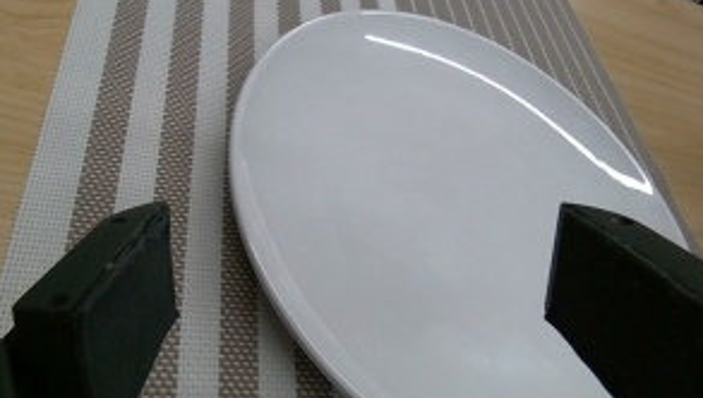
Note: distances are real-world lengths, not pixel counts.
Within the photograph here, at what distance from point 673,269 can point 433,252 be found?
11.9 cm

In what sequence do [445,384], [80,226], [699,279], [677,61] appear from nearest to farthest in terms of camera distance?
[699,279], [80,226], [445,384], [677,61]

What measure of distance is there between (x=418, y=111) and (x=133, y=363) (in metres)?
0.184

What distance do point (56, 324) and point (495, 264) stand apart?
0.171 meters

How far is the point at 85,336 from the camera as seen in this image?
62 millimetres

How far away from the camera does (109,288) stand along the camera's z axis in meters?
0.068

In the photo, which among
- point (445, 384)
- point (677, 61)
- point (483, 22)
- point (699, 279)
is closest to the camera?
point (699, 279)

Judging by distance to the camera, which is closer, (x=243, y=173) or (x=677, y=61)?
(x=243, y=173)

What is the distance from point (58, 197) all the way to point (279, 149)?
7.5cm

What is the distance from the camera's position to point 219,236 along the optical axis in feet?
0.541

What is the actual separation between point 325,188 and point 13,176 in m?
0.100

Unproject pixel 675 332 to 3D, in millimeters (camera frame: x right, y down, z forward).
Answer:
(44, 18, 74)

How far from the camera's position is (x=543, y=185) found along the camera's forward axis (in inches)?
9.70

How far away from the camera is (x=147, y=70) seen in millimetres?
189

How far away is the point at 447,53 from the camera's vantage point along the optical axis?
10.04 inches

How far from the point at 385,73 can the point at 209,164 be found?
0.332 ft

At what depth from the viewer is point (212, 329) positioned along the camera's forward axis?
0.148m

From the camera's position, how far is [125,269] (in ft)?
0.241

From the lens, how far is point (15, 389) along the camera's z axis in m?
0.056

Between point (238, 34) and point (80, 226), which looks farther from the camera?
point (238, 34)

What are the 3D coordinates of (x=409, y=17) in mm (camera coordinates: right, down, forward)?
(26, -83, 241)

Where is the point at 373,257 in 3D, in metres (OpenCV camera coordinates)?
(0.007, 0.021, 0.183)

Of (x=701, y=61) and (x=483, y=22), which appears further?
(x=701, y=61)
